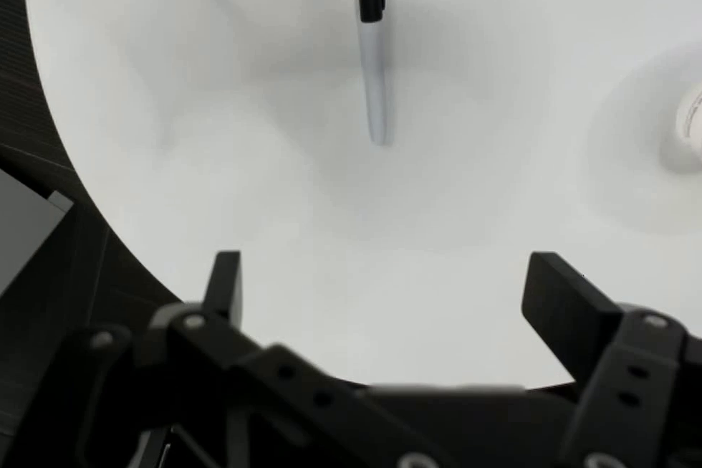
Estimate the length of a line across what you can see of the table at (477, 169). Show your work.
Real span ≈ 46.3 cm
Edges: (77, 169), (700, 169)
Apparent span = 700 - 77 = 623 px
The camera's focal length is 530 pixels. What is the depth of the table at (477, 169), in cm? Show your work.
Depth = focal length · real span / apparent span = 530 · 46.3 / 623 = 39.4 cm
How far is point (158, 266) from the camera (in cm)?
48.5
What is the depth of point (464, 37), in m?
0.335
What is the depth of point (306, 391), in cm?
8.7
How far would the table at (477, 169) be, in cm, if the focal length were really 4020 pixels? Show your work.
Depth = focal length · real span / apparent span = 4020 · 46.3 / 623 = 298.8 cm
